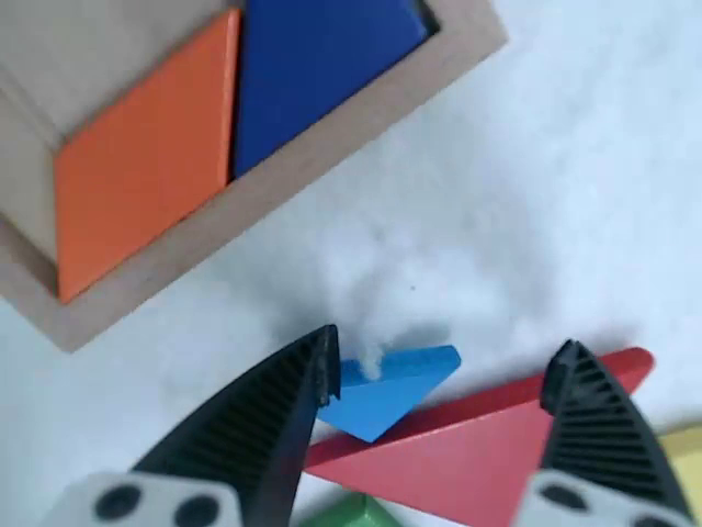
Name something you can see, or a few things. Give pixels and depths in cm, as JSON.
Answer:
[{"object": "white worktop", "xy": [527, 220], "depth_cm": 11.8}, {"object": "red triangle", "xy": [461, 450], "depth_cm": 13.3}, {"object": "wooden tray", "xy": [330, 142], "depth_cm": 10.2}, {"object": "small light-blue triangle", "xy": [384, 389], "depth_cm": 12.2}]

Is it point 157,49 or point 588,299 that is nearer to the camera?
point 157,49

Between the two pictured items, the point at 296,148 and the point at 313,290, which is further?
the point at 313,290

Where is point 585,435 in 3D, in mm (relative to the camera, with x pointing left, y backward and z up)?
(-39, -87, -30)

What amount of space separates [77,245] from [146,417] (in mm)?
55

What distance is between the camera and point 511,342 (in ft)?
0.433

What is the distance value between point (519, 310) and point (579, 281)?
0.054ft

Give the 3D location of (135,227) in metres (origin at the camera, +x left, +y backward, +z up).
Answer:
(0.048, -0.106, 0.008)

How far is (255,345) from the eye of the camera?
12.9cm

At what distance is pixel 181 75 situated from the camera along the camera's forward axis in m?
0.095

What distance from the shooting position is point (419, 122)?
0.108m

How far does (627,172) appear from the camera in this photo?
114 mm

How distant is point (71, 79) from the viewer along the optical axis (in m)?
0.101

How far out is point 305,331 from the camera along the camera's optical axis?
12.8cm

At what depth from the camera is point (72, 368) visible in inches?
5.10

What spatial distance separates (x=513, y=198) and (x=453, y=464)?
0.074 metres

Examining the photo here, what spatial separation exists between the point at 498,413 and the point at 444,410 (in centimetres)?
1.4
